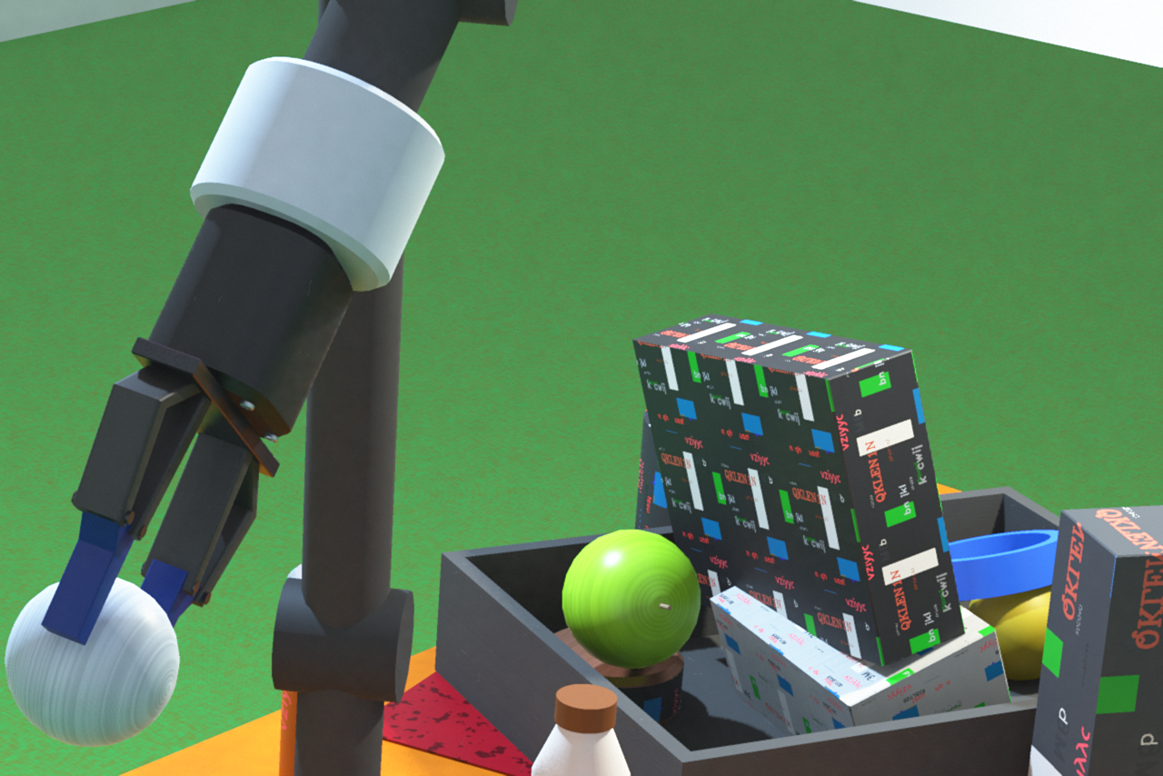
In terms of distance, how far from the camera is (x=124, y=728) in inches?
41.15

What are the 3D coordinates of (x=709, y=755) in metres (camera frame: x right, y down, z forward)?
(0.065, 0.188, 1.643)

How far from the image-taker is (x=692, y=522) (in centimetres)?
189.6

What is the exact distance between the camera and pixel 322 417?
1.549m

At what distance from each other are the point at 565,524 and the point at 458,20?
286.5 cm

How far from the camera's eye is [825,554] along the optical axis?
1.765m

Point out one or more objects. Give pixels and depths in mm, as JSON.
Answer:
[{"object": "box", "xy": [803, 480], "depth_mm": 1762}]

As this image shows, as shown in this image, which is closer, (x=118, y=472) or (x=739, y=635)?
(x=118, y=472)

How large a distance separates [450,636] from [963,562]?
30.9 cm

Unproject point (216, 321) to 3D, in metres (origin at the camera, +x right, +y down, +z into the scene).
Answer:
(-0.120, -0.022, 1.059)

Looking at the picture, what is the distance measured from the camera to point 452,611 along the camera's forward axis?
1.877 m

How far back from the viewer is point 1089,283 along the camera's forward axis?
16.935ft

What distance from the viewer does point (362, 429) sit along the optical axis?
60.90 inches

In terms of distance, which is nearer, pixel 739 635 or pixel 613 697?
pixel 613 697

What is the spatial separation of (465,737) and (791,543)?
0.710ft

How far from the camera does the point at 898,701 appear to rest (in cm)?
174.9

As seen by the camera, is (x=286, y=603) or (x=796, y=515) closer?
(x=286, y=603)

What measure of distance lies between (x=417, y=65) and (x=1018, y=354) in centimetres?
373.2
